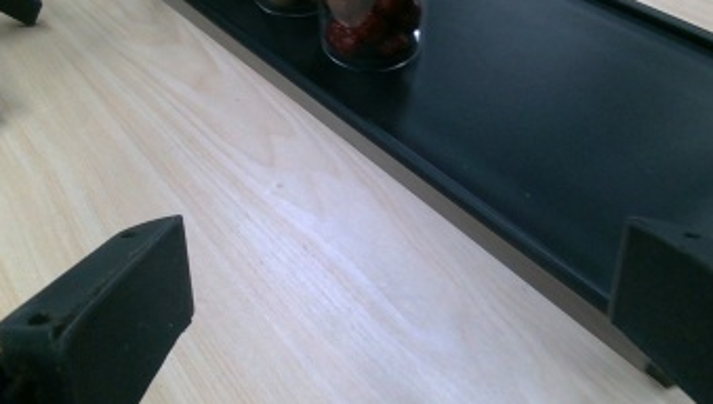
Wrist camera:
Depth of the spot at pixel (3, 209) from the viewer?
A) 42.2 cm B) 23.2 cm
B)
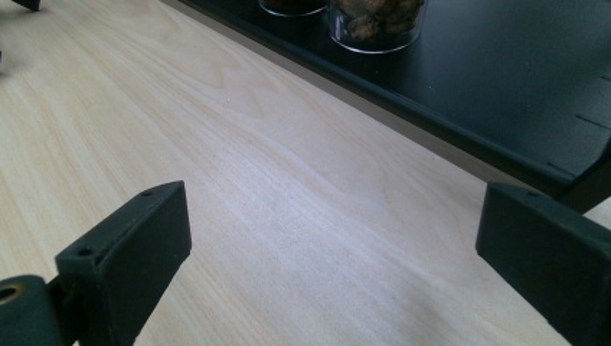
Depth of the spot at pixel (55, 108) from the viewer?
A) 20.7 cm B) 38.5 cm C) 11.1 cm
A)
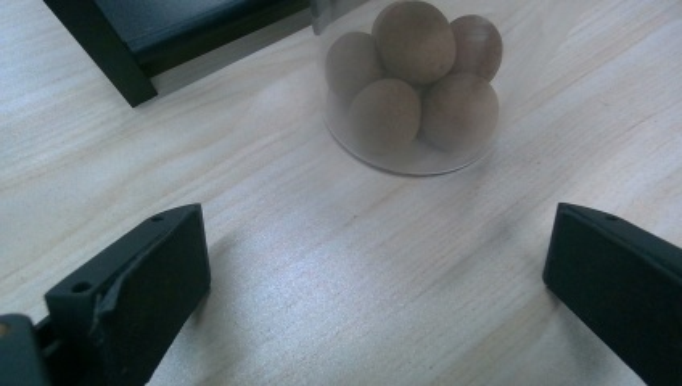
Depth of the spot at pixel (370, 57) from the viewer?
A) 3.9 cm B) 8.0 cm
B)
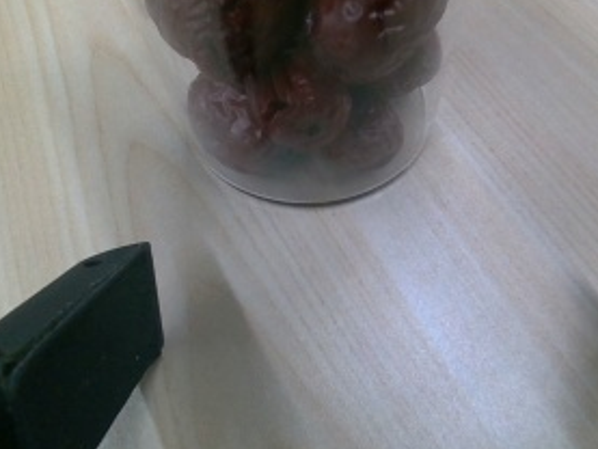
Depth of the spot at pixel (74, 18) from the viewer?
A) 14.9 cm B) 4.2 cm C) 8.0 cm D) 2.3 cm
A)
